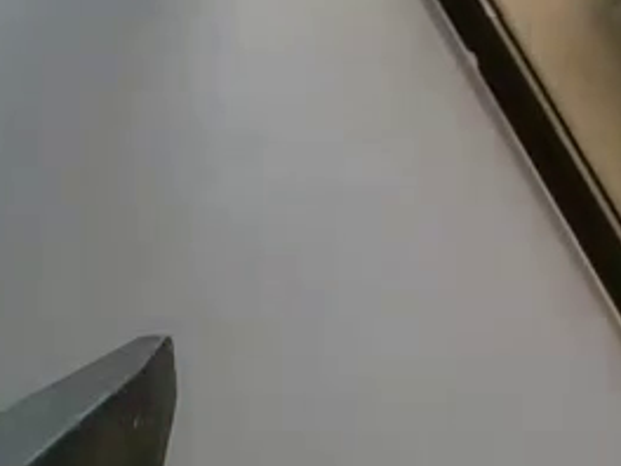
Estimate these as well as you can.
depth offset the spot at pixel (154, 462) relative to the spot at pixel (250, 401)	-114 mm
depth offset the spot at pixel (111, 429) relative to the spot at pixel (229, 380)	-127 mm
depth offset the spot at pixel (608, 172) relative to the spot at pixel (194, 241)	2079 mm
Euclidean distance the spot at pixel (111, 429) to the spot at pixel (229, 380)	129 mm
